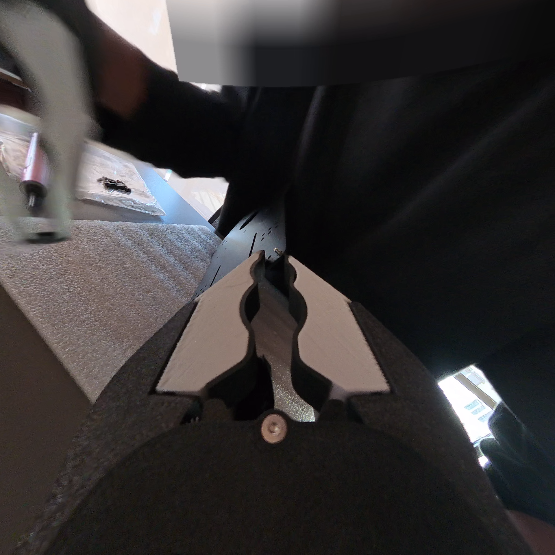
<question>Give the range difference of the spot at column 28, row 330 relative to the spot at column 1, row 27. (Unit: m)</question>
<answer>0.048 m</answer>
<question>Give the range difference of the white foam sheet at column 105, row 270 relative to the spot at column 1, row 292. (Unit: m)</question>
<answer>0.063 m</answer>
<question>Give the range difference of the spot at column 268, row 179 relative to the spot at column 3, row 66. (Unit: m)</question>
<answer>0.233 m</answer>
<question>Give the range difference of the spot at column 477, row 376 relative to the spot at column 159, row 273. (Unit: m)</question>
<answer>1.296 m</answer>
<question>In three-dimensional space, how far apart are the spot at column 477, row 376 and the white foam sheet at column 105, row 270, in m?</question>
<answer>2.113 m</answer>
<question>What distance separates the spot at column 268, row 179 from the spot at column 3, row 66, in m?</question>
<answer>0.263 m</answer>
